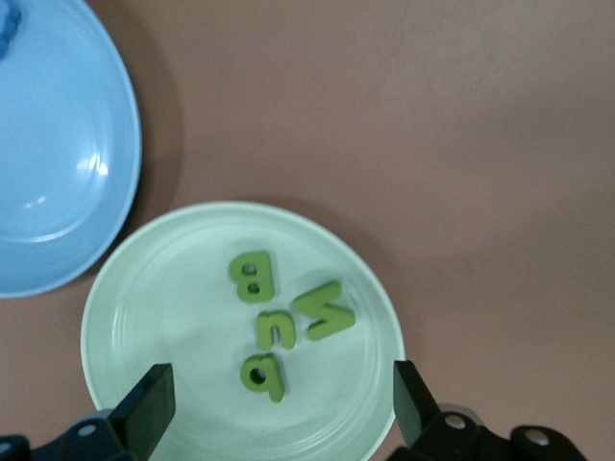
Tool tip moves 4cm along its heading. Still short of the plate at x=180, y=295 afterwards?
Answer:
yes
What's the straight-line gap from fingertip to the green letter at x=336, y=319 in centimetres? Just the number.
Answer:
6.9
On which side, left or right, of the fingers is the plate at x=180, y=295?
Answer:
left
